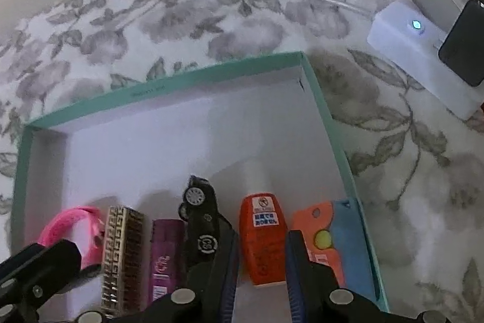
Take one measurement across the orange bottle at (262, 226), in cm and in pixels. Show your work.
Real span ≈ 5.2 cm
Opposite edges: (258, 193), (270, 283)
Span in the image = √((270 - 258)² + (283 - 193)²) = 91 px
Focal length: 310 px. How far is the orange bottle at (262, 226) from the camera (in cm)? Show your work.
Depth = focal length × real span / span in the image = 310 × 5.2 / 91 = 17.7 cm
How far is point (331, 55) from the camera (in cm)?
24.3
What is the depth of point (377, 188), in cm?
19.5
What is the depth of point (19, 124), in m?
0.24
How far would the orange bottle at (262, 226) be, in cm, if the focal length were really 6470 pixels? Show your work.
Depth = focal length × real span / span in the image = 6470 × 5.2 / 91 = 369.7 cm
